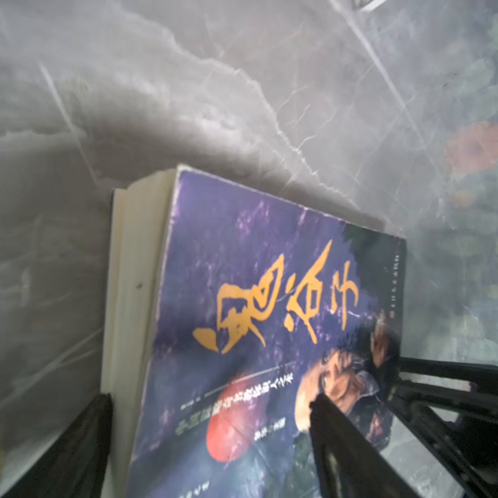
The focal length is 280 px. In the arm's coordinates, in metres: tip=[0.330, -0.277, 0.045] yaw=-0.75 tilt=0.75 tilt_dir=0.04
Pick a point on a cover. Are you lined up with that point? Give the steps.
Cover: pixel (279, 312)
Going straight down, the gripper lands at: (207, 408)
Error right in the image ≈ 0.038 m
Error up in the image ≈ 0.028 m
Image right, in the arm's axes = (cos(yaw), sin(yaw)) = (cos(-0.75), sin(-0.75)) = (0.732, -0.682)
Image up, in the arm's axes = (-sin(yaw), cos(yaw)) = (0.682, 0.732)
Move = error right × image right + error up × image up = 0.038 × (0.732, -0.682) + 0.028 × (0.682, 0.732) = (0.047, -0.005) m
Target = tip + move = (0.330, -0.277) + (0.047, -0.005) = (0.377, -0.282) m
Distance to move = √(0.047² + (-0.005)²) = 0.047 m
Lined up (within 0.02 m)? 0.047 ≥ 0.02, so no
